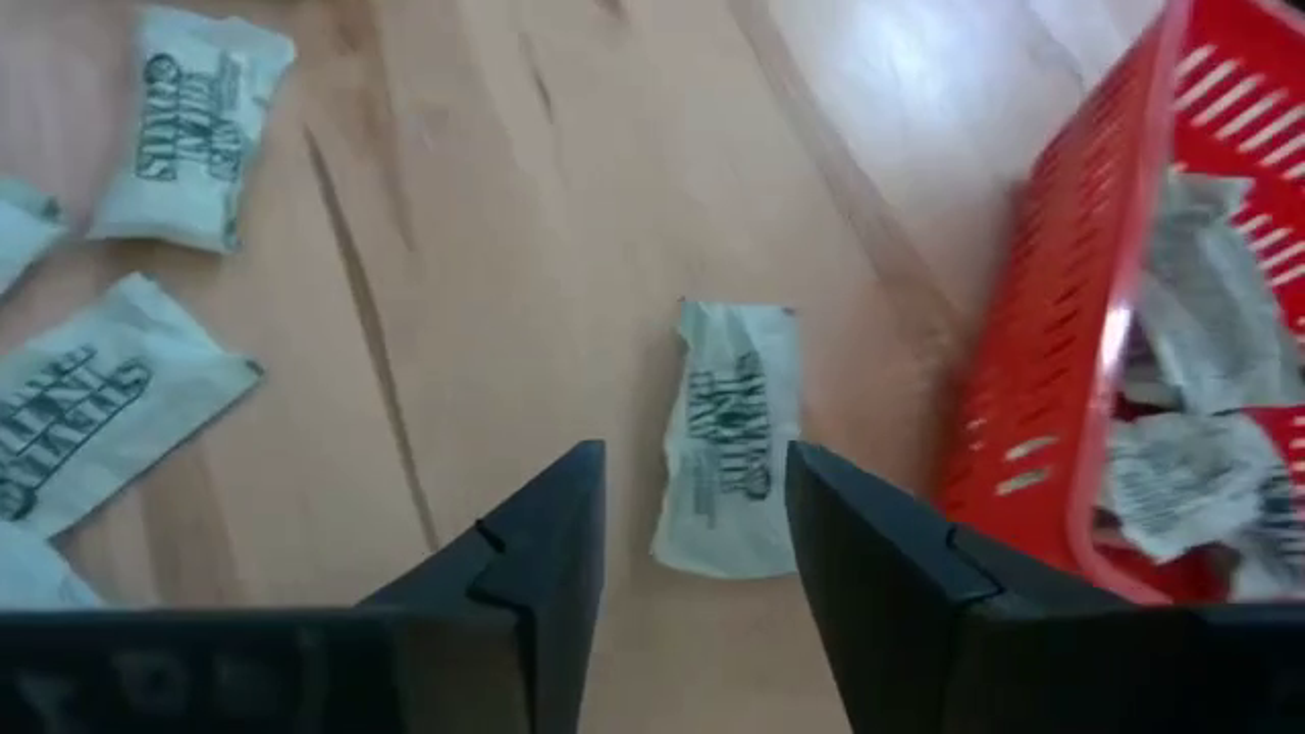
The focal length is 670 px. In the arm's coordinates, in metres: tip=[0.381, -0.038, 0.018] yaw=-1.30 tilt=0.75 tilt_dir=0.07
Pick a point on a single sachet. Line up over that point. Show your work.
Single sachet: at (728, 453)
Spot straight below the gripper: (677, 505)
Offset right in the picture ≈ 0.011 m
Offset up in the picture ≈ 0.011 m
Picture right, in the arm's axes = (cos(yaw), sin(yaw)) = (cos(-1.30), sin(-1.30)) = (0.267, -0.964)
Picture up, in the arm's axes = (-sin(yaw), cos(yaw)) = (0.964, 0.267)
Move = offset right × picture right + offset up × picture up = 0.011 × (0.267, -0.964) + 0.011 × (0.964, 0.267) = (0.014, -0.008) m
Goal = tip + move = (0.381, -0.038) + (0.014, -0.008) = (0.395, -0.046) m
Distance to move = √(0.014² + (-0.008)²) = 0.016 m
Lined up before the move (within 0.02 m)? 0.016 < 0.02, so yes
